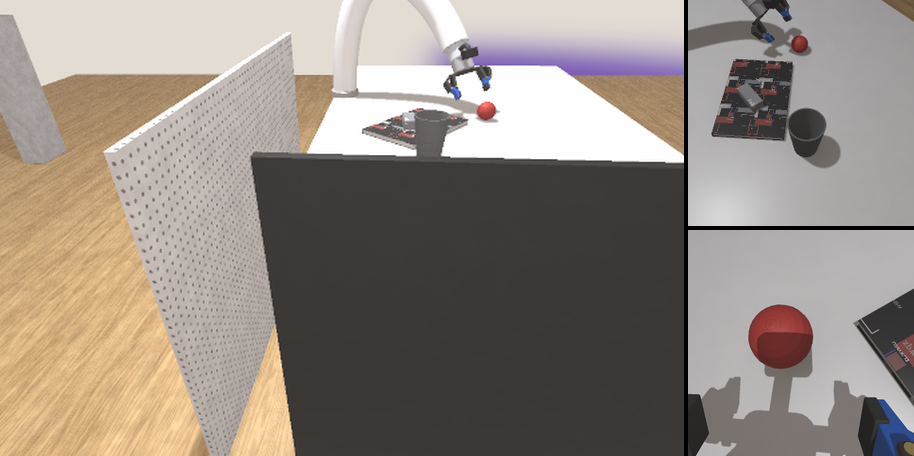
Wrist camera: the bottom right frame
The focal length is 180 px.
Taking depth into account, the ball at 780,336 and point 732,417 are 0.090 m apart.
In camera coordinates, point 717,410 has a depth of 0.160 m.
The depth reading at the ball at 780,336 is 0.118 m.
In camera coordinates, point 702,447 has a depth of 0.153 m.
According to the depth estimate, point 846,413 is 0.140 m from the camera.
